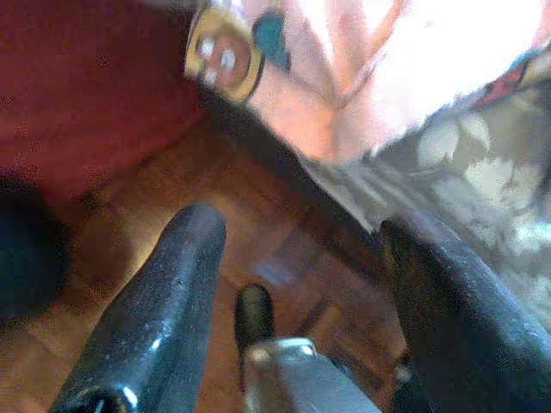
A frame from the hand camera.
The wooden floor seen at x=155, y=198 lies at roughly 667 millimeters from the camera.
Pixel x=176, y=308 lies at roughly 61 millimeters from the camera.
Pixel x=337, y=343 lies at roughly 670 millimeters from the camera.
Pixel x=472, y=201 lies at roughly 344 millimeters from the camera.
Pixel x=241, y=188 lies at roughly 693 millimeters from the camera.
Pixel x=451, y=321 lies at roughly 65 millimeters from the camera.
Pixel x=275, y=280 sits 672 millimeters from the camera.
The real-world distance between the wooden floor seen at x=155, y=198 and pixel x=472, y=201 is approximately 535 millimeters.
